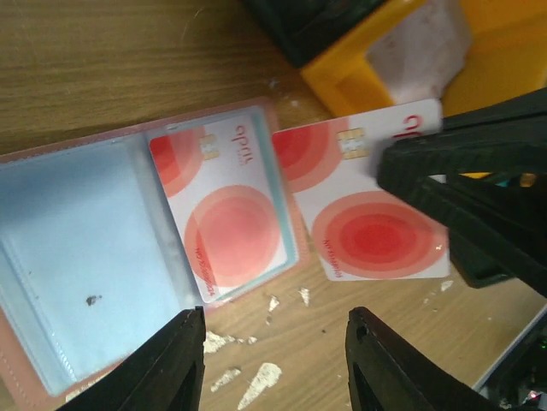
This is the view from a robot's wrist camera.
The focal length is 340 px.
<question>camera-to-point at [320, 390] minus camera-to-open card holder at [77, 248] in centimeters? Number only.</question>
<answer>9.8</answer>
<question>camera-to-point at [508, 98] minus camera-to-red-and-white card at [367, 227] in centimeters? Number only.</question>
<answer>7.8</answer>
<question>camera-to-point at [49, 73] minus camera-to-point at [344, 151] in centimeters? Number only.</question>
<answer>2.4</answer>
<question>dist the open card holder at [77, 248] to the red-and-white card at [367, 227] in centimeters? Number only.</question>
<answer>12.0</answer>
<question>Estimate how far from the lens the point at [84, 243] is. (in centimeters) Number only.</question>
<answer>14.1</answer>
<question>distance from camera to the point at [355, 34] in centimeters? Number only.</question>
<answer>15.2</answer>
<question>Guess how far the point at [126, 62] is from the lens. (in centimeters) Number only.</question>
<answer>15.1</answer>
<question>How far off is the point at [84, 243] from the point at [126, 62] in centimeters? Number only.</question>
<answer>8.3</answer>
